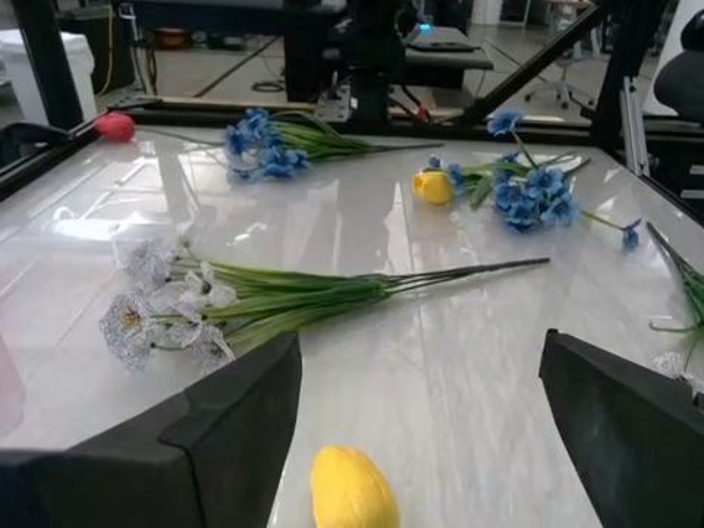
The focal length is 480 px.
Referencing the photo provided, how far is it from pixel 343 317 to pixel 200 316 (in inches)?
4.28

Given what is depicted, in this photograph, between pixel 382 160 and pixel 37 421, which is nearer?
pixel 37 421

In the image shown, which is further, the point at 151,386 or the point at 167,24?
the point at 167,24

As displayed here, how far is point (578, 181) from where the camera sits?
1.943 ft

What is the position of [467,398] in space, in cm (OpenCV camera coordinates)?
(7.1, 8.3, 28.8)

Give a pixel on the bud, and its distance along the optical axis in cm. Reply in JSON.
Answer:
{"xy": [352, 489], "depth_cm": 20.1}

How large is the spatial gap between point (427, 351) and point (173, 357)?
0.166 meters

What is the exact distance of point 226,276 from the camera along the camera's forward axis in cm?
35.1

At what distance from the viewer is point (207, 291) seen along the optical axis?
28.9 cm

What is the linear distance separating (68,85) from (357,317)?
267.9cm

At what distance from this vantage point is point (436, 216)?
0.491 m

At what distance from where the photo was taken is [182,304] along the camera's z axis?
0.884ft

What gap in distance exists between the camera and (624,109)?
0.664 metres

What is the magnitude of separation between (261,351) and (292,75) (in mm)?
1039

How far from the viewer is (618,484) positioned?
0.248 ft

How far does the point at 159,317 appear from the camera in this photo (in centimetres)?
27.3

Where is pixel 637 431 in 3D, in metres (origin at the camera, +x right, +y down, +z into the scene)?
(0.044, 0.026, 0.070)

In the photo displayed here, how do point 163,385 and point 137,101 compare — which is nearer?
point 163,385
